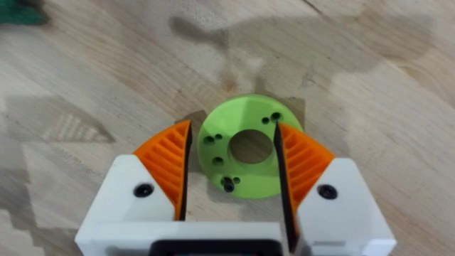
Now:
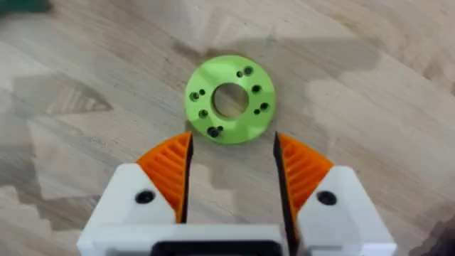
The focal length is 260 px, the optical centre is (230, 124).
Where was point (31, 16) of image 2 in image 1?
[27, 30]
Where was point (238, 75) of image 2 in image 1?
[264, 122]
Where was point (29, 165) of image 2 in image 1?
[22, 190]
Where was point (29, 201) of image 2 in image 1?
[23, 227]
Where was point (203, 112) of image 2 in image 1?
[218, 159]
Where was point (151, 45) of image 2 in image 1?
[162, 73]
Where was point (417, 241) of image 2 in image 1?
out of view
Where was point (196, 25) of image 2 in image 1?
[218, 54]
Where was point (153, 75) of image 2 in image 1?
[162, 107]
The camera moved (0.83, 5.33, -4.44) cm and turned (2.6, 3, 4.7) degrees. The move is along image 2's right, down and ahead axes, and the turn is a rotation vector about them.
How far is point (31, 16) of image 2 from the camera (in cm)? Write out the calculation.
In image 1: (27, 30)
Lens distortion: small
With the camera's turn undone = (27, 30) rotated by (-2.6, -3, -4.7) degrees = (0, 57)
Parallax in y = 57 - 16 = 41 px
Pixels from centre = 57 - 124 = -67 px
Depth = (focal length * move down - pixels from centre * move ahead) / parallax = (260 * 5.33 - (-67) * (-4.44)) / 41 = (1385.8 - 297.48) / 41 = 1088.32 / 41 = 26.5 cm
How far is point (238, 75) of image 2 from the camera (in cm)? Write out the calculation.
In image 1: (264, 122)
Lens distortion: small
With the camera's turn undone = (264, 122) rotated by (-2.6, -3, -4.7) degrees = (250, 132)
Parallax in y = 132 - 75 = 57 px
Pixels from centre = 132 - 124 = 8 px
Depth = (focal length * move down - pixels from centre * move ahead) / parallax = (260 * 5.33 - 8 * (-4.44)) / 57 = (1385.8 - (-35.52)) / 57 = 1421.32 / 57 = 24.9 cm
